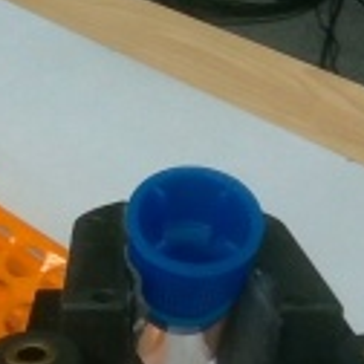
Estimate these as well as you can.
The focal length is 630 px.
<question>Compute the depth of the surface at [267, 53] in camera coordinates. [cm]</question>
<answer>51.4 cm</answer>
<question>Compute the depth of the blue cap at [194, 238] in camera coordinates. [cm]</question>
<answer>9.3 cm</answer>
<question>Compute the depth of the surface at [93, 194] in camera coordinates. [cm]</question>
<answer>37.7 cm</answer>
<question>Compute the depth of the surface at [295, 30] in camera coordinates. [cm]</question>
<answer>166.0 cm</answer>
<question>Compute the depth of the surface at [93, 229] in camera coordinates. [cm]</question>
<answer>9.4 cm</answer>
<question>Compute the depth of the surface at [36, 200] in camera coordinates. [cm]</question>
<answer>37.3 cm</answer>
